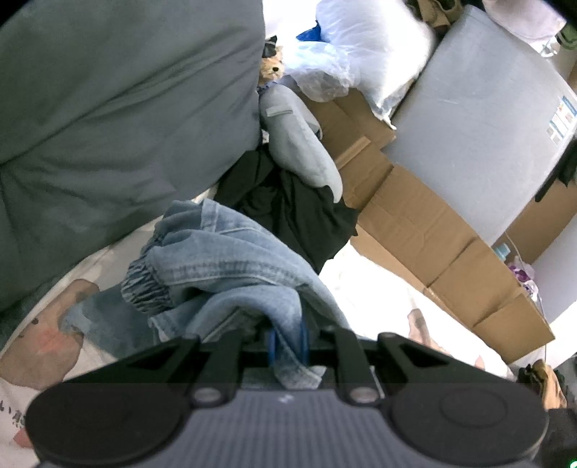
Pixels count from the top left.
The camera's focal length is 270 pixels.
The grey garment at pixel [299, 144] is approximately 10 cm in width.
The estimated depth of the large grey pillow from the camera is 25 cm.
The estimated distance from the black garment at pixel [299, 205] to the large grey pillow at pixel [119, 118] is 33 cm.
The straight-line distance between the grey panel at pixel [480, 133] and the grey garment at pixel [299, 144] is 47 cm.
